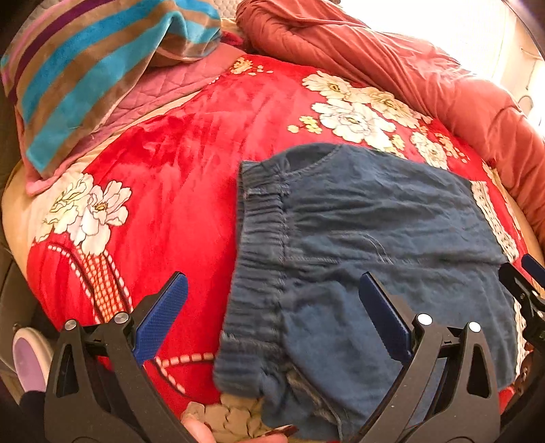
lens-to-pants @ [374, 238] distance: 17.8 centimetres
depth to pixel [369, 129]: 31.6 centimetres
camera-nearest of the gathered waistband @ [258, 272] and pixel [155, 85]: The gathered waistband @ [258, 272]
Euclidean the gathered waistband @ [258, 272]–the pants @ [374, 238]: 11.2 centimetres
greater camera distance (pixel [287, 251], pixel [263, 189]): Pixel [263, 189]
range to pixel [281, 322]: 11.7 centimetres
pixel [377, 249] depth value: 17.2 centimetres
